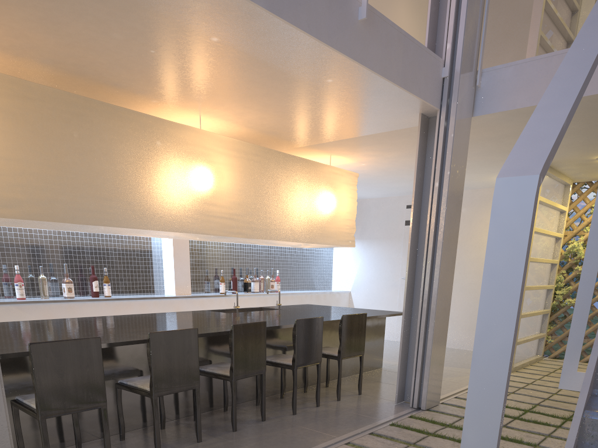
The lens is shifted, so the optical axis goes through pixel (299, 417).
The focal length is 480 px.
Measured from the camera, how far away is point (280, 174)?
2.40m

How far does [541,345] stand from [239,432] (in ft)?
8.90

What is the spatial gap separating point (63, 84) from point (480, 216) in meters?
3.01

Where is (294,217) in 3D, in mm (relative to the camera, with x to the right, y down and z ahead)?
(-23, -1052, 2536)

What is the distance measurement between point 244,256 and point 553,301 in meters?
2.39

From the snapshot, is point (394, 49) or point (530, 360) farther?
point (530, 360)

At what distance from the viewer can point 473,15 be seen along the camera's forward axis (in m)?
1.80

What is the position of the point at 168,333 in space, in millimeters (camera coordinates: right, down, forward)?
(-420, -269, 1545)

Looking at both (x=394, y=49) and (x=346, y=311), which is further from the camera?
(x=346, y=311)

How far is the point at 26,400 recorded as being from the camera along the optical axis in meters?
1.42

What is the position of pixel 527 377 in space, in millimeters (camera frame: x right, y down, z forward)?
(1420, -249, 2993)

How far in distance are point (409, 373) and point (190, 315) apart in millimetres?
1154

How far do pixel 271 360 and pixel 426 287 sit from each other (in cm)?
74

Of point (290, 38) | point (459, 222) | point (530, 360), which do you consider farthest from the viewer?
point (530, 360)

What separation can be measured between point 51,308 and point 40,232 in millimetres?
455

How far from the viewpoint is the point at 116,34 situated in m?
1.34

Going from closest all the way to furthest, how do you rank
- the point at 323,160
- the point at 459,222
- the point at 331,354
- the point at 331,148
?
1. the point at 459,222
2. the point at 331,354
3. the point at 331,148
4. the point at 323,160

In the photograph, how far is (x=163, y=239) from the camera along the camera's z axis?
323cm

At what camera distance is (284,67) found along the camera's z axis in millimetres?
1536

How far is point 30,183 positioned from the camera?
1588 mm

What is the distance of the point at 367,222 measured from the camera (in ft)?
14.3

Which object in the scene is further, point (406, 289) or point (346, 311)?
point (346, 311)

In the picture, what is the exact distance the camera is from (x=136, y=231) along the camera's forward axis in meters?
2.35
